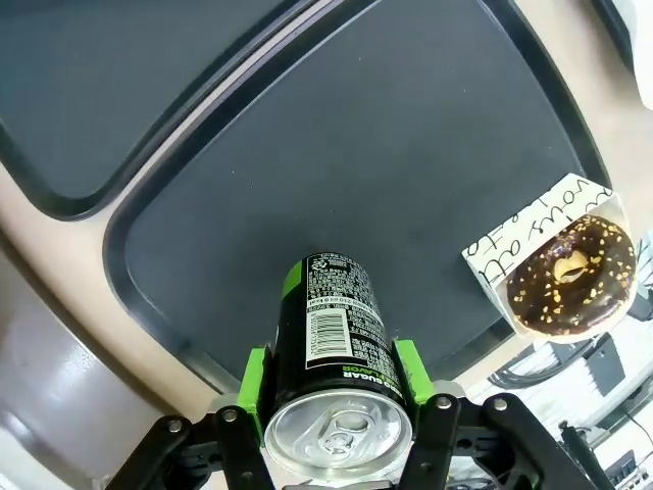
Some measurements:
Question: Work out which of the spot at x=572, y=272 and the spot at x=373, y=345 is closer to the camera.
Answer: the spot at x=373, y=345

Question: How much further away from here is the spot at x=617, y=187 than the spot at x=606, y=235, in millimeters?
Answer: ~51 mm

Question: Is the spot at x=564, y=182 farther from the camera than the spot at x=46, y=378, or is it the other way around?
Answer: the spot at x=46, y=378

Question: Camera distance of the spot at x=427, y=234, in millimeters?
Answer: ~243 mm

Question: How far apart are the spot at x=564, y=182 and the spot at x=606, y=235 in real space, point to point, in millimeters?
Answer: ~60 mm

Question: Roughly how far is the spot at x=46, y=378 from the spot at x=617, y=187 in the actual scene, in millimeters?
Answer: ~559 mm

